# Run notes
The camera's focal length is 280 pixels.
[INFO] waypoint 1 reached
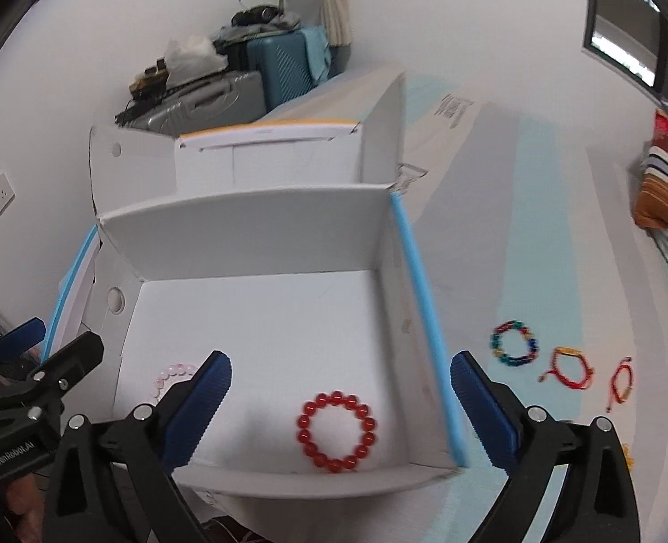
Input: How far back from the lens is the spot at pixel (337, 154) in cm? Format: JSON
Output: {"result_cm": 43.7}
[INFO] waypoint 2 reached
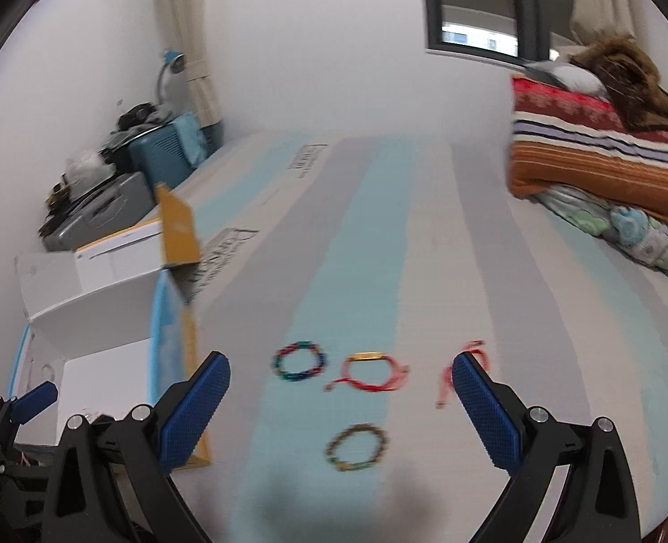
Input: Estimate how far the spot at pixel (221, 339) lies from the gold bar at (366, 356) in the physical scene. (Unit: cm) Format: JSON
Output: {"result_cm": 21.1}
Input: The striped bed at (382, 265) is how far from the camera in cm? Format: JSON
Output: {"result_cm": 48.7}
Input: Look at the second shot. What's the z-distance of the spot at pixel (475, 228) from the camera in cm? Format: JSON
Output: {"result_cm": 57.4}
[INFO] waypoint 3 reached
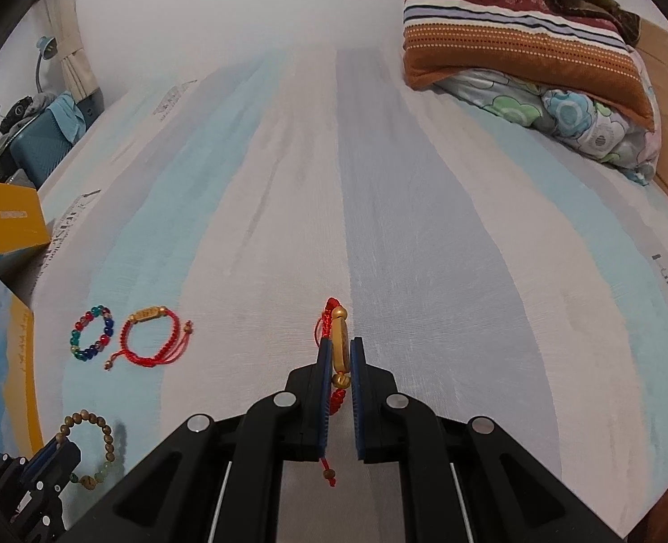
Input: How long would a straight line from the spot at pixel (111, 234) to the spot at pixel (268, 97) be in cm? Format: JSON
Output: {"result_cm": 45.6}
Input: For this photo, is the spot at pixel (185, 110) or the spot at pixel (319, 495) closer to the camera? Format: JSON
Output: {"result": "spot at pixel (319, 495)"}
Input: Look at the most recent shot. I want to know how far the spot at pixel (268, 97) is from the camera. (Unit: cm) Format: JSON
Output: {"result_cm": 53.7}
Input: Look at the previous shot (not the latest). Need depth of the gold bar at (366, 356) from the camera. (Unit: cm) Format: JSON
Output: {"result_cm": 33.5}
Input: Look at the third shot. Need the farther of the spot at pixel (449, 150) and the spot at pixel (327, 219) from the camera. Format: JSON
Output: {"result": "spot at pixel (449, 150)"}
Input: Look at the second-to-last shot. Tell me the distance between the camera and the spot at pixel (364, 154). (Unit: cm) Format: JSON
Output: {"result_cm": 92.3}
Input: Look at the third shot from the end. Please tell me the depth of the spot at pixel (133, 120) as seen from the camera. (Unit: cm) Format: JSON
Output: {"result_cm": 51.1}
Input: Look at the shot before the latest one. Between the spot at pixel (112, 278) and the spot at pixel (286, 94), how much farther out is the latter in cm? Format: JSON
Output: {"result_cm": 53.8}
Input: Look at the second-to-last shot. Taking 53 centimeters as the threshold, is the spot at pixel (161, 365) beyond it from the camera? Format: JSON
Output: {"result": false}
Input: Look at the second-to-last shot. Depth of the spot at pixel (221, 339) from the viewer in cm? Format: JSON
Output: {"result_cm": 37.5}
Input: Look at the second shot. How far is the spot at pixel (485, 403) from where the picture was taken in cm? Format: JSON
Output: {"result_cm": 7.6}
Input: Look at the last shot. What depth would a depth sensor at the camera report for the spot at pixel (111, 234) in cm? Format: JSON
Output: {"result_cm": 28.8}
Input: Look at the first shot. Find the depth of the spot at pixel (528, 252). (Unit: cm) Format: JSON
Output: {"result_cm": 35.9}
